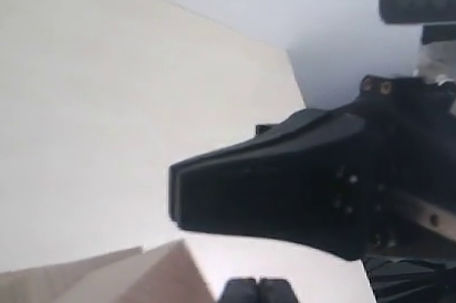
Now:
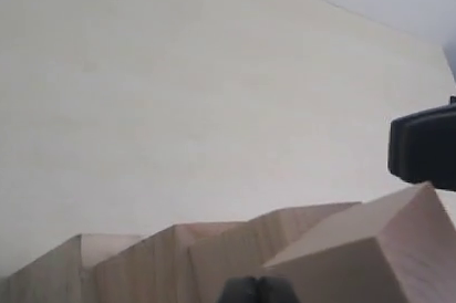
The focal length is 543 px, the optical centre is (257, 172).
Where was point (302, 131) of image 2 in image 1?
[135, 142]
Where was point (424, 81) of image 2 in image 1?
[266, 87]
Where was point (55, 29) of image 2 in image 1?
out of view
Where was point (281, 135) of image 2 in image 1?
[110, 148]
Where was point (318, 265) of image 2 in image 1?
out of view
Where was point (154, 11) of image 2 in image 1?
out of view
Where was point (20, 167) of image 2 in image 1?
out of view
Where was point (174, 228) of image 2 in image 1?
out of view
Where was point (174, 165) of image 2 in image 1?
out of view
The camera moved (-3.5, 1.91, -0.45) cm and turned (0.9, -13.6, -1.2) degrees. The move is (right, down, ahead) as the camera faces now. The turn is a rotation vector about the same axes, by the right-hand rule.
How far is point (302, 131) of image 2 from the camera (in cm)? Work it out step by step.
Match in image 1: (135, 142)
Lens distortion: small
Corrected for the turn = (135, 142) rotated by (-0.9, 13.6, 1.2) degrees = (266, 150)
Disparity in x = 266 − 302 = -36 px
Pixels from centre = 266 − 257 = 9 px
Depth = (focal length × move right − pixels from centre × move ahead) / disparity = (543 × (-3.5) − 9 × (-0.45)) / (-36) = (-1900.5 − (-4.05)) / (-36) = -1896.45 / (-36) = 52.7 cm
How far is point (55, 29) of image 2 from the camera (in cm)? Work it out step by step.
Match in image 1: out of view, so can't triangulate
Depth ≈ 37.7 cm
